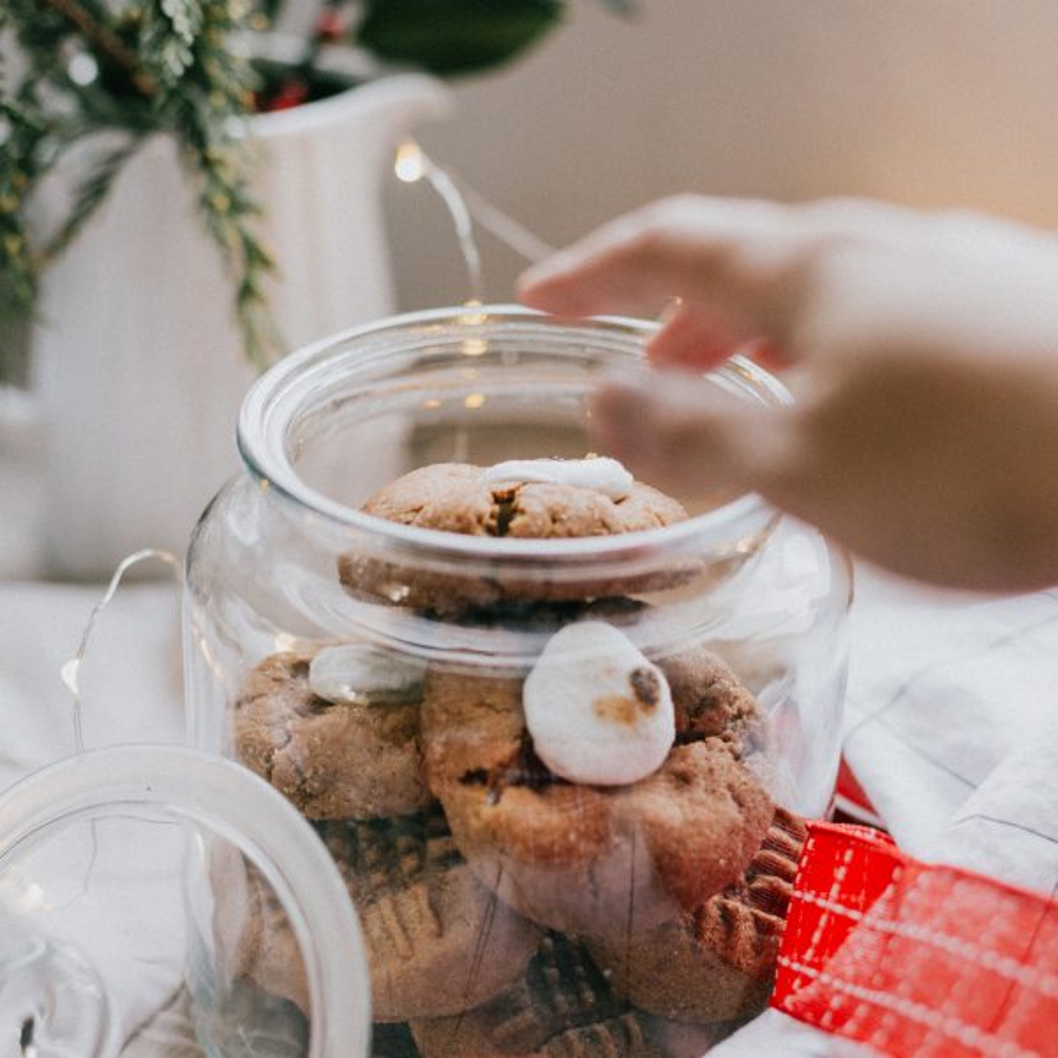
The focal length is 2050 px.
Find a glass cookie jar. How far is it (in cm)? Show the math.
Pixel: (519, 688)
Endpoints: (344, 334), (699, 1053)
Apparent size = √((699 - 344)² + (1053 - 334)²) = 802 px
Physical size ≈ 18.0 cm
Depth = focal length × physical size / apparent size = 2050 × 18.0 / 802 = 46.0 cm
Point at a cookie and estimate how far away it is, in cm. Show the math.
Pixel: (505, 521)
Endpoints: (339, 559), (685, 517)
Apparent size = √((685 - 339)² + (559 - 517)²) = 349 px
Physical size ≈ 7.9 cm
Depth = focal length × physical size / apparent size = 2050 × 7.9 / 349 = 46.4 cm
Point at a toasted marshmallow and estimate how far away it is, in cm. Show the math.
Pixel: (598, 707)
Endpoints: (559, 632), (635, 780)
Apparent size = √((635 - 559)² + (780 - 632)²) = 166 px
Physical size ≈ 3.6 cm
Depth = focal length × physical size / apparent size = 2050 × 3.6 / 166 = 44.5 cm
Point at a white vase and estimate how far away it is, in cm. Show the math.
Pixel: (180, 321)
Endpoints: (36, 572), (409, 74)
Apparent size = √((409 - 36)² + (572 - 74)²) = 622 px
Physical size ≈ 20.7 cm
Depth = focal length × physical size / apparent size = 2050 × 20.7 / 622 = 68.2 cm
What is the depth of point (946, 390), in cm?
37.2
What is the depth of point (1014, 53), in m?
0.780
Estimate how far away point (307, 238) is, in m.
0.685
